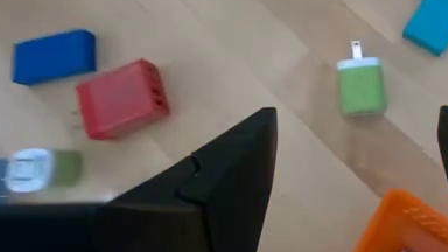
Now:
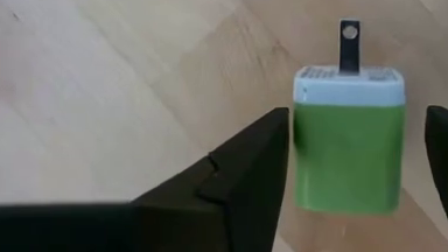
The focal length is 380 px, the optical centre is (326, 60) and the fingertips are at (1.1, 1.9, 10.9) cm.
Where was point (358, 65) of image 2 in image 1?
[361, 56]
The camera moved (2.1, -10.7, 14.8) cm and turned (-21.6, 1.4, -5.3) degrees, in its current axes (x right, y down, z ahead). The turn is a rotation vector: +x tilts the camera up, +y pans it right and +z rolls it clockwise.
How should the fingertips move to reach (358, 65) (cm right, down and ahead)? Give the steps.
Same point in image 1: (361, 56)
Lens distortion: small
With the camera's turn undone = (361, 56) rotated by (21.6, -1.4, 5.3) degrees = (361, -91)
Parallax in y = -91 − 65 = -156 px
Pixels from centre = -91 − 60 = -151 px
Depth = (focal length × move down − pixels from centre × move ahead) ÷ parallax = (380 × (-10.7) − (-151) × 14.8) ÷ (-156) = (-4066 − (-2234.8)) ÷ (-156) = -1831.2 ÷ (-156) = 11.7 cm
Right of the camera = (x − centre x) × depth ÷ focal length = (358 − 326) × 11.7 ÷ 380 = 1.0 cm
Down from the camera = (y − centre y) × depth ÷ focal length = (65 − 60) × 11.7 ÷ 380 = 0.2 cm
From the fingertips = (right, down, depth) − fingertips = (1.0, 0.2, 11.7) − (1.1, 1.9, 10.9) = (-0.1, -1.7, 0.8) cm
Between the fingers? maybe
